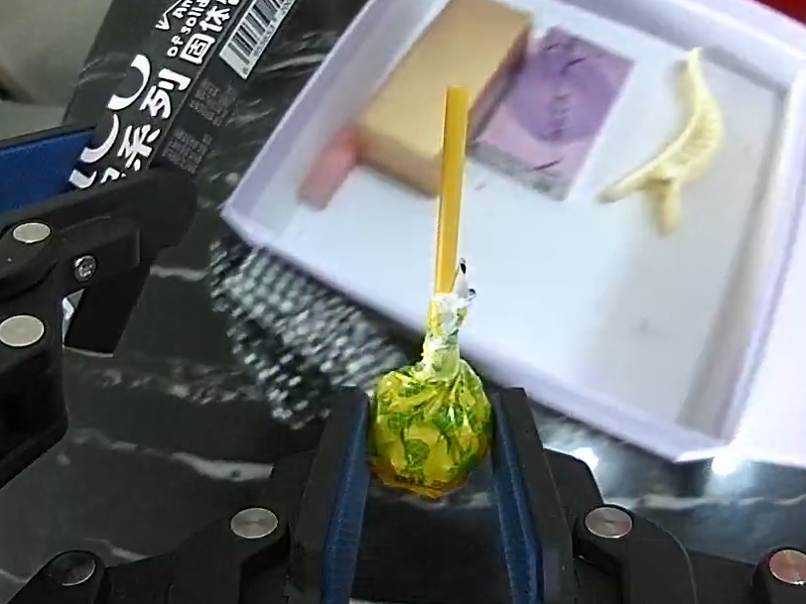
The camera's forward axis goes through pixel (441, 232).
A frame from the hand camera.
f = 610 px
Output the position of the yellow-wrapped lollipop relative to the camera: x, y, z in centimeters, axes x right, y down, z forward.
(0.0, 3.4, 10.5)
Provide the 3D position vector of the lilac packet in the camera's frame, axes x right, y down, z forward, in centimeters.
(5.5, -5.9, 29.3)
